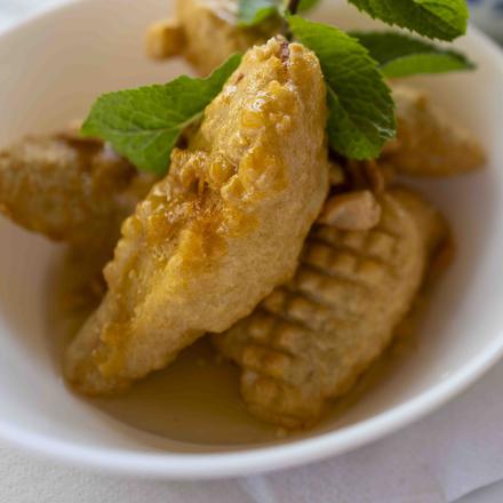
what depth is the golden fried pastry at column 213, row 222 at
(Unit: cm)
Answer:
Around 23.8 cm.
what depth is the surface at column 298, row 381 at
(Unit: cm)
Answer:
Around 26.2 cm.
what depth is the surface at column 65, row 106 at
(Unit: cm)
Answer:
Around 31.2 cm.
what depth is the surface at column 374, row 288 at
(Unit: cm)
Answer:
Around 26.8 cm.
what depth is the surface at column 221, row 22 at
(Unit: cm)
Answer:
Around 29.6 cm.
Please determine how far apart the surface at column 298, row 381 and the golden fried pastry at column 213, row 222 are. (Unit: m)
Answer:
Estimated: 0.045 m.
